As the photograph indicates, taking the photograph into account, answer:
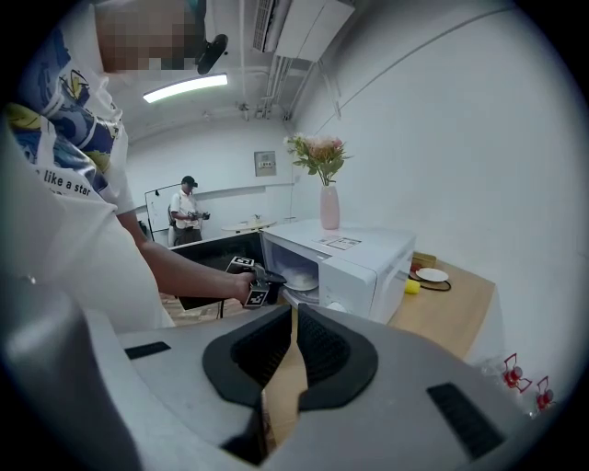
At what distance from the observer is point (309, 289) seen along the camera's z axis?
43.2cm

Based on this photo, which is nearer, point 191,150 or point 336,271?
point 336,271

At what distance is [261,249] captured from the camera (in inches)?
19.96

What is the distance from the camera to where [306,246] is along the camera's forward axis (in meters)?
0.286

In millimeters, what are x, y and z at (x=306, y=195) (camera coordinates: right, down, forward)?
(193, -745, 2531)

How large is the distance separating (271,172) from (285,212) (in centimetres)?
92.5

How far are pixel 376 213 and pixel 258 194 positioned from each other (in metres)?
2.398

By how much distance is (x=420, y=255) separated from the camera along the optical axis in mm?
583

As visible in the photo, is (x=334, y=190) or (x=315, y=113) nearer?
(x=334, y=190)

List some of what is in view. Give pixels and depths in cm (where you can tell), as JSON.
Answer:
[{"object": "yellow fruit", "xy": [411, 285], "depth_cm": 39.3}, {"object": "white plate", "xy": [299, 278], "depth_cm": 48.6}, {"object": "small plate", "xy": [431, 274]}]

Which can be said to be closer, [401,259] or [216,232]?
[401,259]

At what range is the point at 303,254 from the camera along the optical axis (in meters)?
0.306

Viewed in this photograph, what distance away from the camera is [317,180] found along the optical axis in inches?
79.98

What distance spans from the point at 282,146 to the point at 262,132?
0.543 meters

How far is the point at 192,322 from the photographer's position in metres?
1.110

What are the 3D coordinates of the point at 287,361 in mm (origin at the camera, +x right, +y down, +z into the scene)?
(-18, 290, 253)

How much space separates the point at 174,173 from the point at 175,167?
11.4 cm

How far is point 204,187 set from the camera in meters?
2.424
